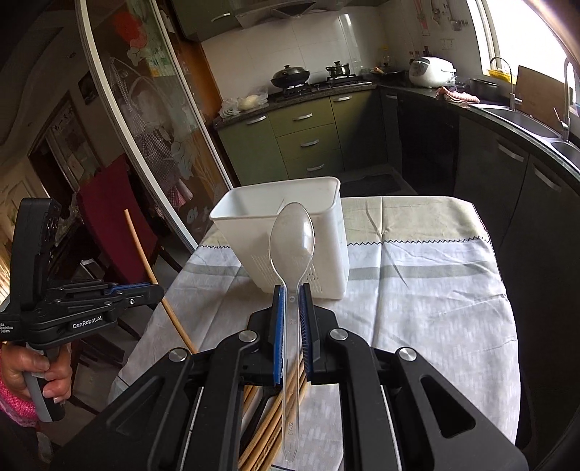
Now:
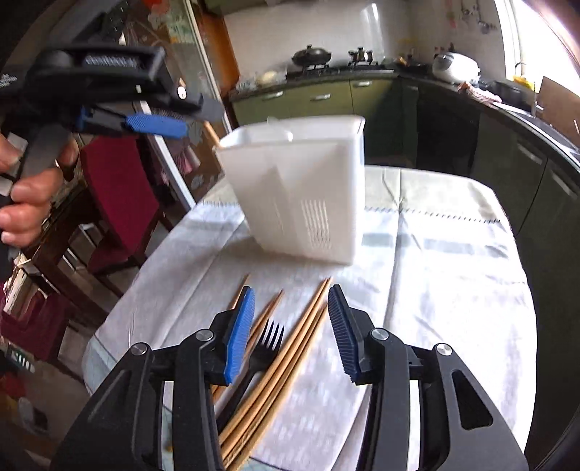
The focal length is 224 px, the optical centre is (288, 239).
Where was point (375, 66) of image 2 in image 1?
[353, 78]
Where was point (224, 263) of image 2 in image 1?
[231, 305]
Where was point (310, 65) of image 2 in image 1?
[289, 86]
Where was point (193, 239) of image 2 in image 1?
[199, 284]
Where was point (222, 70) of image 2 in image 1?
[204, 96]
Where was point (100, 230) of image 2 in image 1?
[101, 266]
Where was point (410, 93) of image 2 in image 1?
[389, 102]
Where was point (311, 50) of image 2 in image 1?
[289, 69]
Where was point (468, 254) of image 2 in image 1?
[448, 276]
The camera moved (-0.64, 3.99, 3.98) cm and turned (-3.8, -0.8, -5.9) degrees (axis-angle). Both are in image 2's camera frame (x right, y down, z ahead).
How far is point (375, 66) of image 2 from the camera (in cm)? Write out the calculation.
In image 1: (353, 78)
Lens distortion: too large to triangulate
Depth by eye ≈ 132.4 cm
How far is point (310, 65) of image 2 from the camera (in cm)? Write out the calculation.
In image 1: (289, 86)
Lens distortion: too large to triangulate
Depth by eye ≈ 135.3 cm
